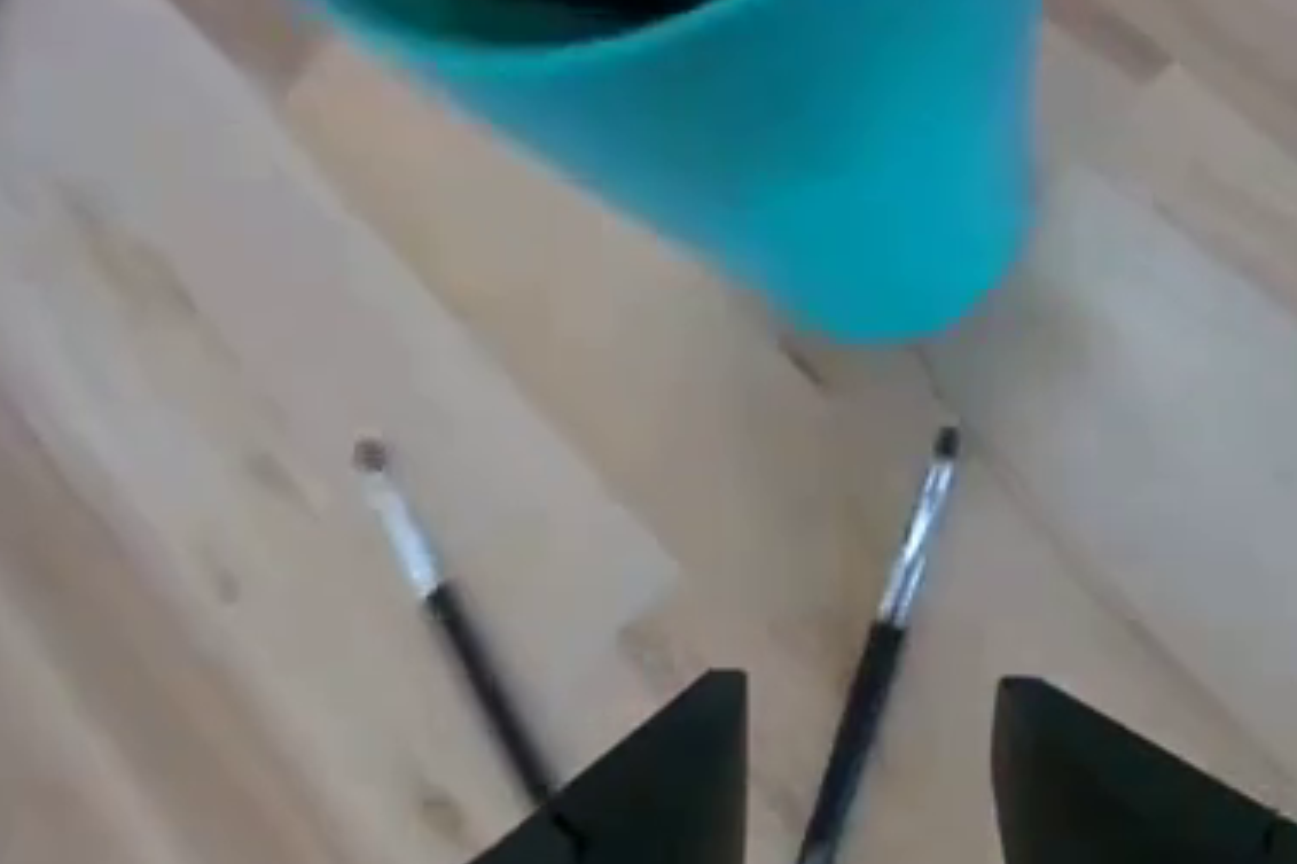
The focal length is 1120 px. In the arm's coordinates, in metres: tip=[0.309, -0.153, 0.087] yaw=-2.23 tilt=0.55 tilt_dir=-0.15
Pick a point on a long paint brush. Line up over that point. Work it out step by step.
Long paint brush: at (851, 741)
Where the gripper would land: (981, 692)
Error right in the image ≈ -0.023 m
Error up in the image ≈ -0.009 m
Image right, in the arm's axes = (cos(yaw), sin(yaw)) = (cos(-2.23), sin(-2.23)) = (-0.612, -0.790)
Image up, in the arm's axes = (-sin(yaw), cos(yaw)) = (0.790, -0.612)
Move = error right * image right + error up * image up = -0.023 * (-0.612, -0.790) + (-0.009) * (0.790, -0.612) = (0.007, 0.024) m
Goal = tip + move = (0.309, -0.153) + (0.007, 0.024) = (0.316, -0.129) m
Length of the move = sqrt(0.007^2 + 0.024^2) = 0.025 m
Lined up before the move (within 0.02 m)? 0.025 >= 0.02, so no
